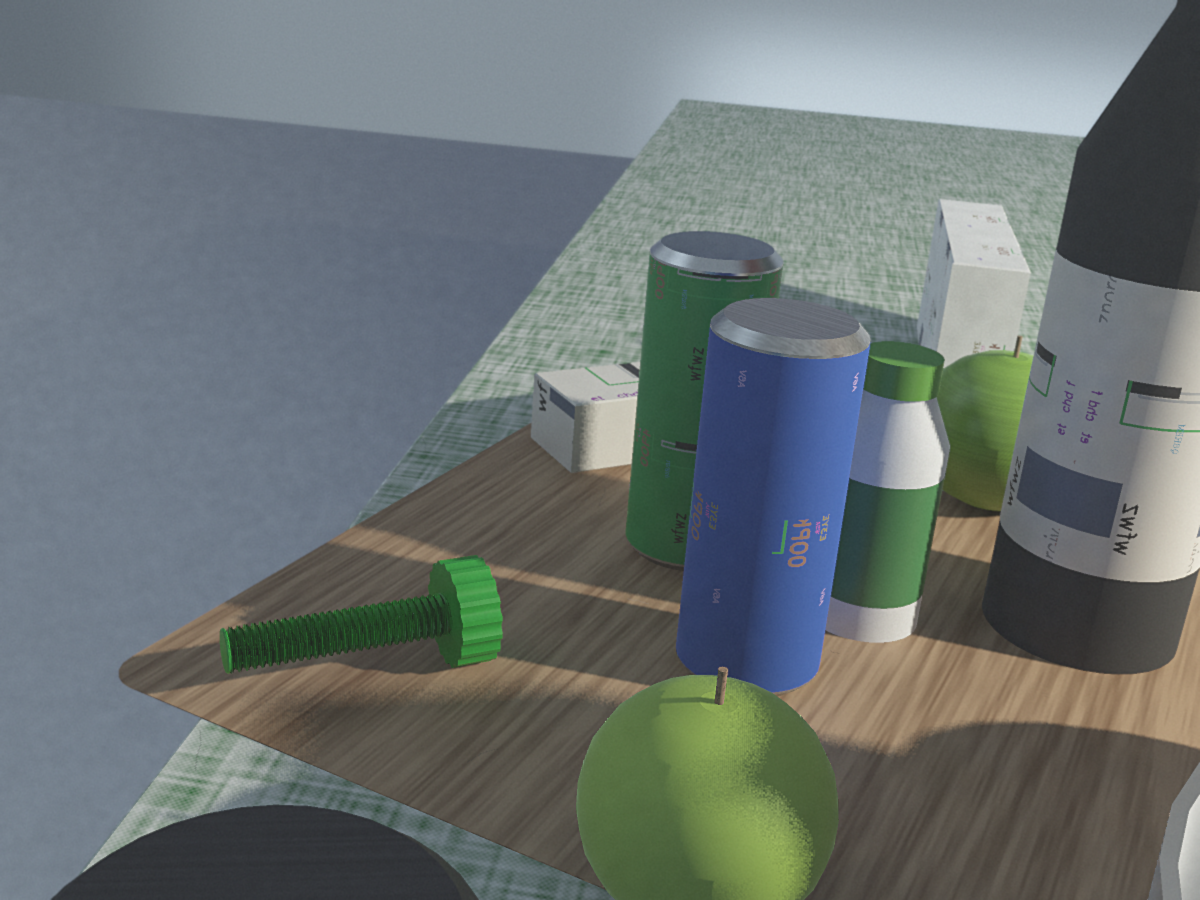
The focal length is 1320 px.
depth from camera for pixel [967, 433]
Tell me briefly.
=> Close to 59.9 cm.
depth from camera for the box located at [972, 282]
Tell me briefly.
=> Close to 71.6 cm.
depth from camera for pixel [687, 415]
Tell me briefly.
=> Close to 52.4 cm.
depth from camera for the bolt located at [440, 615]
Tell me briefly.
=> Close to 46.3 cm.
